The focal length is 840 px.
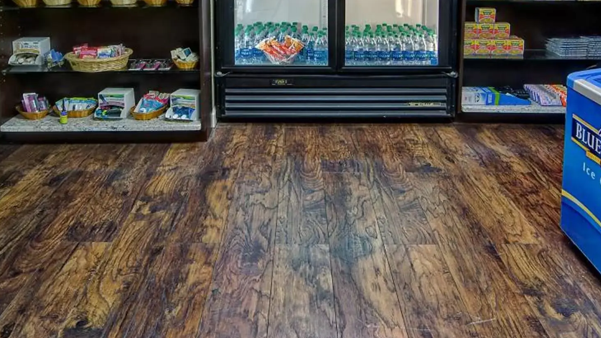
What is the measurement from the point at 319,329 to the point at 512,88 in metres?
4.05

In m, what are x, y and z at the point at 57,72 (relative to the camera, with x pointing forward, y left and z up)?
(5.76, 1.69, 0.67)

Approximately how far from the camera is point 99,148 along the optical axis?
5543 millimetres

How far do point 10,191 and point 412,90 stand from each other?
2927mm

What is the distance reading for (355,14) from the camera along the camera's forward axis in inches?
252

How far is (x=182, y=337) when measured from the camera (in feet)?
9.64

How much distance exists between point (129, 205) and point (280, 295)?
1375mm

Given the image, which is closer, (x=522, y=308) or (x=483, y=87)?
(x=522, y=308)

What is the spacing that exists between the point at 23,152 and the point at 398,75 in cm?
266

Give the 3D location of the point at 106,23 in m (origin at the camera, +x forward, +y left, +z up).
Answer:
(5.94, 1.40, 1.05)

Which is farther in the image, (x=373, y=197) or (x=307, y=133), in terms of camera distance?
(x=307, y=133)

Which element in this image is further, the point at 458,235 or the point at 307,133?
the point at 307,133

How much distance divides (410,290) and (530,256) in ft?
2.18

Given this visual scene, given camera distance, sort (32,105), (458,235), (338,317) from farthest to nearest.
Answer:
(32,105), (458,235), (338,317)

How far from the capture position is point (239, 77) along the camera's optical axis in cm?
609

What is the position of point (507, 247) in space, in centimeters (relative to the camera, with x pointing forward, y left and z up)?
(376, -92, -35)

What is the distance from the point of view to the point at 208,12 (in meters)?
5.75

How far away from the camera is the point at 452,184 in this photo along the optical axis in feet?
15.4

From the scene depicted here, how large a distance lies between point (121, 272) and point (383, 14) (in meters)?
3.58

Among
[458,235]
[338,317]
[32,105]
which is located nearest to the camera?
[338,317]

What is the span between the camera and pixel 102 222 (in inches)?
161

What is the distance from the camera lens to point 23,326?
3.02 m

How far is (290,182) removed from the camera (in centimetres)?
474
